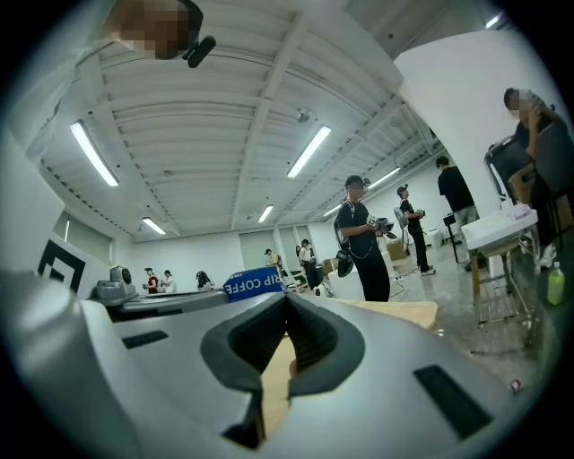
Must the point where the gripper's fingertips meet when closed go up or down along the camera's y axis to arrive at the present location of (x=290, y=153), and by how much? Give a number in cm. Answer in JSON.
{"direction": "up", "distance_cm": 145.1}

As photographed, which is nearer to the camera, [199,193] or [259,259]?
[199,193]

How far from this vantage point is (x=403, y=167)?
10.822 ft

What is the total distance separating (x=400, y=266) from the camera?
2.865m

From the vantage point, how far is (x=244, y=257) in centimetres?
432.1

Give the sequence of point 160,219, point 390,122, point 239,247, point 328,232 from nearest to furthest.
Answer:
point 390,122 → point 160,219 → point 239,247 → point 328,232

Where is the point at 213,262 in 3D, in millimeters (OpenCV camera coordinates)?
(-2274, 1090, 3954)

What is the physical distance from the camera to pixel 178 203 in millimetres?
2734

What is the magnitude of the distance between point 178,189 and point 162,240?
2.520 m

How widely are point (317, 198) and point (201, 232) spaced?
4060mm

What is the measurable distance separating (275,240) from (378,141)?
416.5 centimetres

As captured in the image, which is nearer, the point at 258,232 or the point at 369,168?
the point at 369,168

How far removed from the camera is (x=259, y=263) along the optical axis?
4.450m

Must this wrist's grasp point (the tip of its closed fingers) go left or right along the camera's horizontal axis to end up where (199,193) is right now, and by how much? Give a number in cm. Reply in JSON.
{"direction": "left", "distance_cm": 190.0}

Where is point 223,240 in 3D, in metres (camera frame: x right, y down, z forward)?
(-2.055, 0.425, 4.277)

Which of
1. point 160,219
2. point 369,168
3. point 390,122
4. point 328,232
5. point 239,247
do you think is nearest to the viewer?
point 390,122

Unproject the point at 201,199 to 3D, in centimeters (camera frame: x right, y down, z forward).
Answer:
(-200.1, -67.9, 289.5)

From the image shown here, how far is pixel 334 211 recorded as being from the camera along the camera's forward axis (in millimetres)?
4823

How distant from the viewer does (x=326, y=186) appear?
390.9 cm

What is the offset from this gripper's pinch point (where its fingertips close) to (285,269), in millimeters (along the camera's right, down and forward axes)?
(11, 1361, 4400)

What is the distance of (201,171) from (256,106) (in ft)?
4.844

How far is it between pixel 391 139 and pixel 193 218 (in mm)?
5612

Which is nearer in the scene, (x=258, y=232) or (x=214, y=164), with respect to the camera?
(x=214, y=164)

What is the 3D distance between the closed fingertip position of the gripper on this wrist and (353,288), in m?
2.444

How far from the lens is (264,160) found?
7.792 feet

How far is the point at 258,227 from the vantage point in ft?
15.587

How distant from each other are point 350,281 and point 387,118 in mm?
2863
